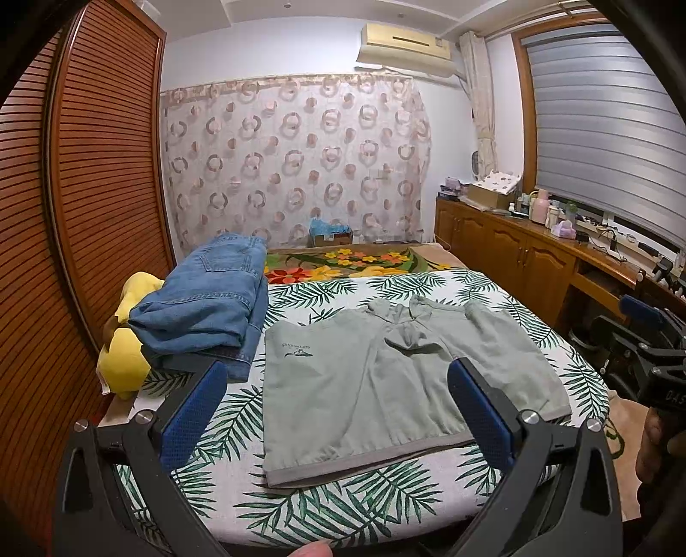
Which of the surface at 339,257 and the surface at 182,447 is at the front, depth-wise? -> The nearer one is the surface at 182,447.
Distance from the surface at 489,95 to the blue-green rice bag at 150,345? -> I don't see a blue-green rice bag.
Where in the image do you see the bed, and how far from the camera (in cm)? -> 326,510, 16.5 centimetres
